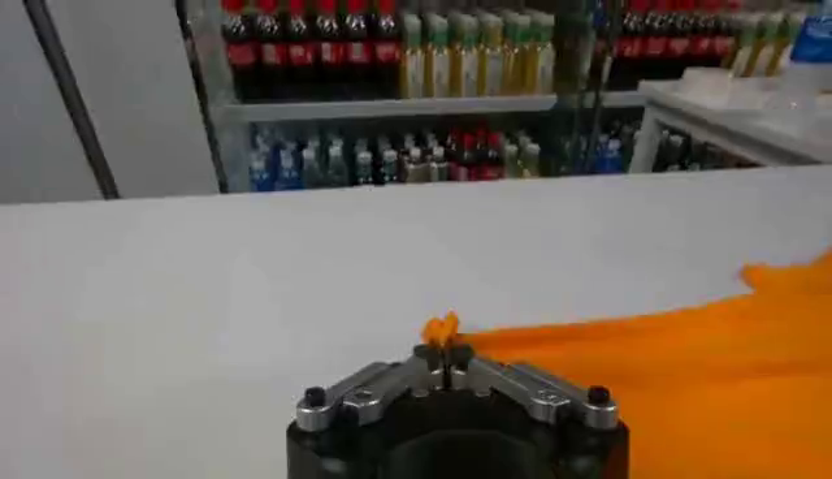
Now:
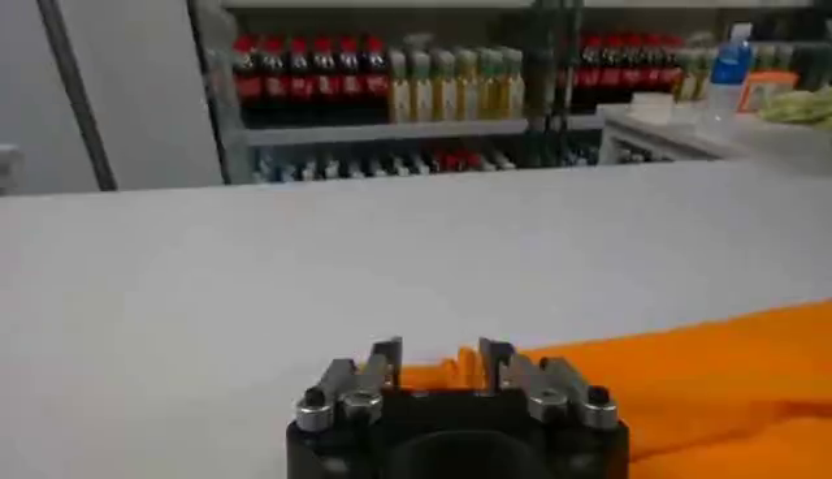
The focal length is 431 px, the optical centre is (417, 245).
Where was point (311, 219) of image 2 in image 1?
[300, 254]
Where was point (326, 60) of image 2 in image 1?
[329, 23]
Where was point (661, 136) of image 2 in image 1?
[717, 123]
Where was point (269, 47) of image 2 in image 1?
[263, 7]
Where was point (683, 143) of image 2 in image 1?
[749, 135]
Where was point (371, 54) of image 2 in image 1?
[381, 16]
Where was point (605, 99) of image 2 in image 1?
[650, 74]
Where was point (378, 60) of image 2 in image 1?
[390, 24]
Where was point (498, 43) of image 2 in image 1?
[528, 6]
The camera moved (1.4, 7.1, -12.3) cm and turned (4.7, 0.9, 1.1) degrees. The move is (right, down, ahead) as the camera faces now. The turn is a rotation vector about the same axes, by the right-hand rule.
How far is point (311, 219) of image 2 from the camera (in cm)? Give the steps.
In image 1: (300, 254)
Lens distortion: small
Corrected for the turn = (300, 254) rotated by (-4.7, -0.9, -1.1) degrees = (293, 292)
Parallax in y = 292 − 219 = 73 px
Pixels from centre = 292 − 245 = 47 px
Depth = (focal length × move down − pixels from centre × move ahead) / parallax = (431 × 7.1 − 47 × (-12.3)) / 73 = (3060.1 − (-578.1)) / 73 = 3638.2 / 73 = 49.8 cm
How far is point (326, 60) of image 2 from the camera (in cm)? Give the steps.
In image 1: (329, 23)
Lens distortion: small
Corrected for the turn = (329, 23) rotated by (-4.7, -0.9, -1.1) degrees = (322, 67)
Parallax in y = 67 − 60 = 7 px, too small to triangulate
Depth by eye ≈ 121.2 cm
